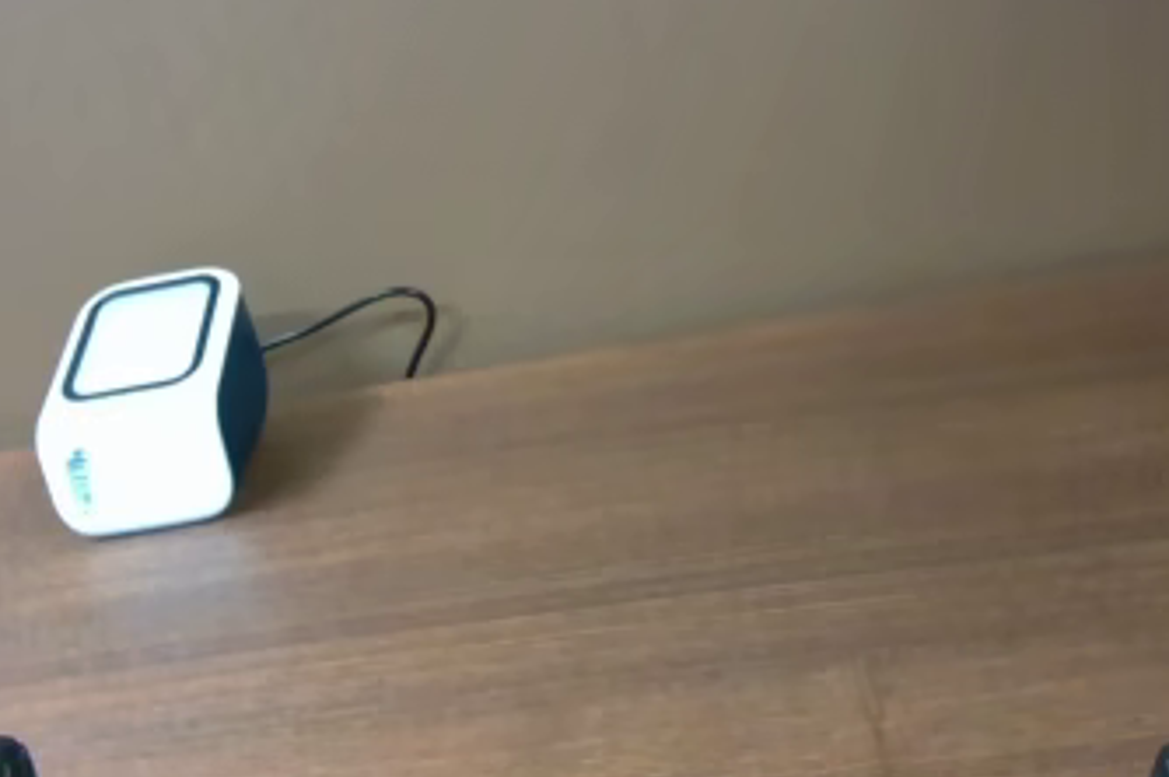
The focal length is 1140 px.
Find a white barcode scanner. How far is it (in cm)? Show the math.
Pixel: (155, 411)
Endpoints: (38, 421), (262, 384)
Apparent size = sqrt((262 - 38)**2 + (421 - 384)**2) = 227 px
Real size ~ 10.5 cm
Distance = focal length * real size / apparent size = 1140 * 10.5 / 227 = 52.7 cm
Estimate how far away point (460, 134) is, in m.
0.601
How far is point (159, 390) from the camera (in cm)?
53.0
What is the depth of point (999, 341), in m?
0.555
